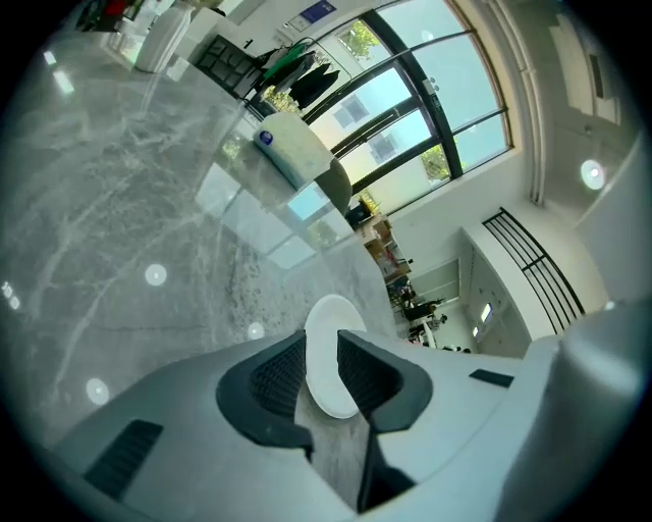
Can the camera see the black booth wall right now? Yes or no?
No.

